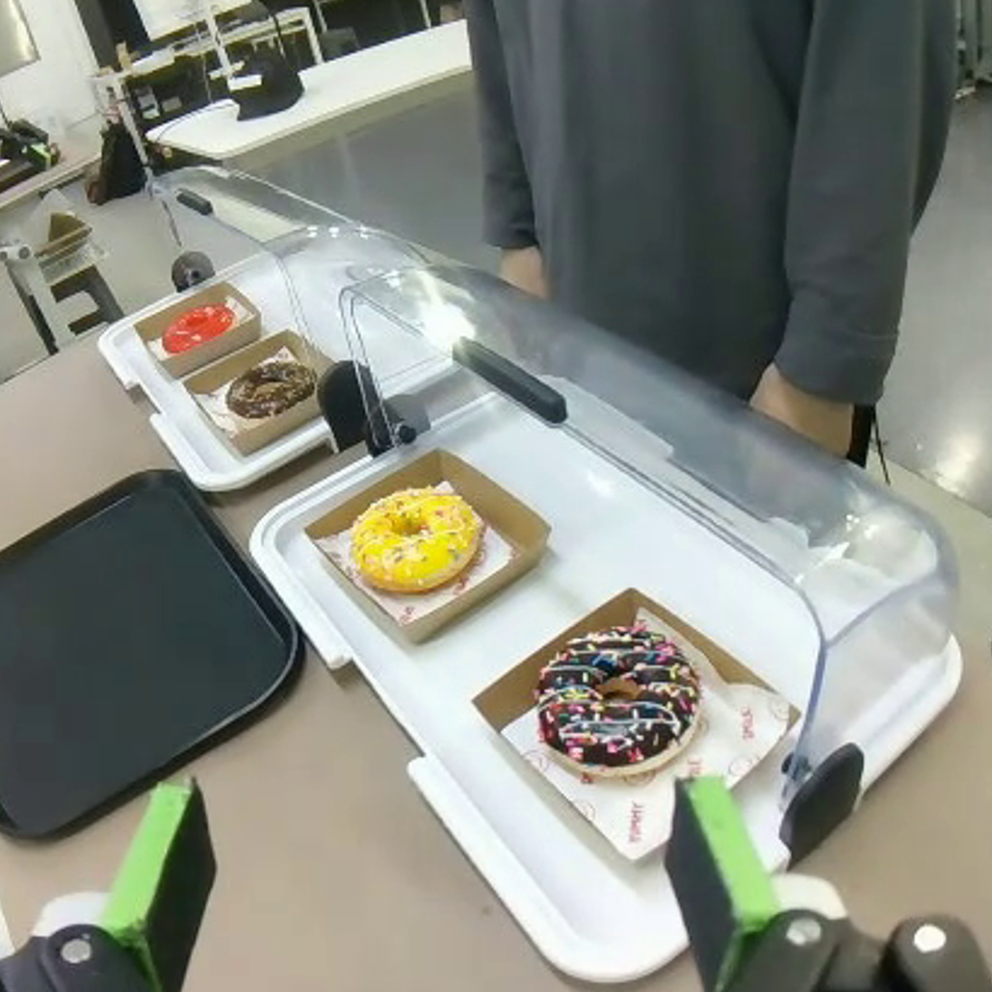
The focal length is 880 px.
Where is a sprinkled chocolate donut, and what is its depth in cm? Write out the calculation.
Position in the image: (623, 690)
Edge pixels: (538, 700), (698, 700)
Size in pixels = 698 - 538 = 160 px
Physical size ≈ 8.7 cm
Distance = focal length * physical size / size in pixels = 880 * 8.7 / 160 = 47.8 cm
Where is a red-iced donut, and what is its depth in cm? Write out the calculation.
Position in the image: (202, 323)
Edge pixels: (163, 341), (230, 312)
Size in pixels = sqrt((230 - 163)^2 + (341 - 312)^2) = 73 px
Physical size ≈ 8.3 cm
Distance = focal length * physical size / size in pixels = 880 * 8.3 / 73 = 100.1 cm
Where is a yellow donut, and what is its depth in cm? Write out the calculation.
Position in the image: (417, 535)
Edge pixels: (352, 540), (480, 540)
Size in pixels = 480 - 352 = 128 px
Physical size ≈ 8.9 cm
Distance = focal length * physical size / size in pixels = 880 * 8.9 / 128 = 61.2 cm
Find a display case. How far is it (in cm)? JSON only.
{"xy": [698, 460], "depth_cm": 36.8}
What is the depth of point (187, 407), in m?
0.871
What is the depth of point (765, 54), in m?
0.475
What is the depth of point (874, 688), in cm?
37.9
